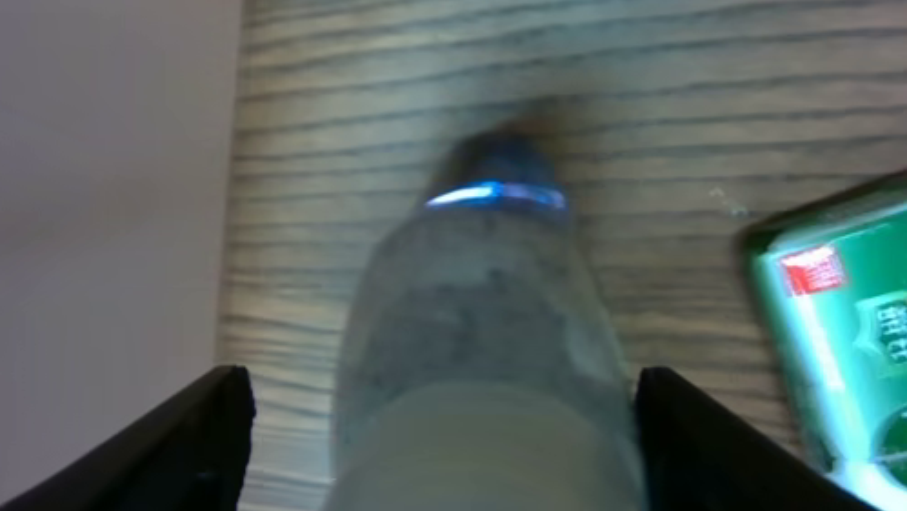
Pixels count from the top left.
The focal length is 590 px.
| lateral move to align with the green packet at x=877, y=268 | Right by 11.0 centimeters |
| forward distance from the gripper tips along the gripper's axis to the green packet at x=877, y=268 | 5.2 centimeters |
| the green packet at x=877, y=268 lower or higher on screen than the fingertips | Higher |
